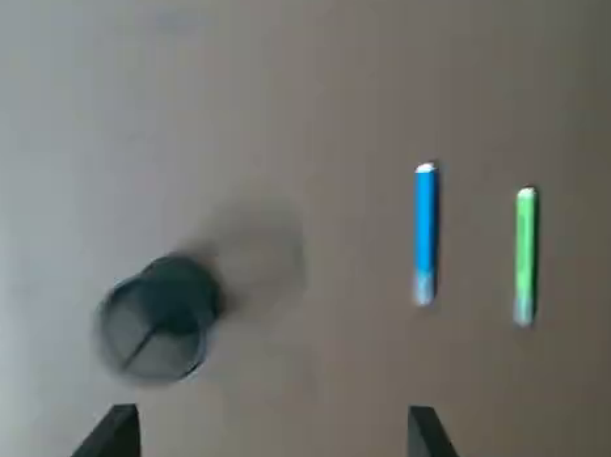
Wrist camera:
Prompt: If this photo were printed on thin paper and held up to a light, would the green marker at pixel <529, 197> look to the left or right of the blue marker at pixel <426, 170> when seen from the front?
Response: Right

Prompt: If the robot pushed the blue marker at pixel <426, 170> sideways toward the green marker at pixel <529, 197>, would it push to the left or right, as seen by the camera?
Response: Right

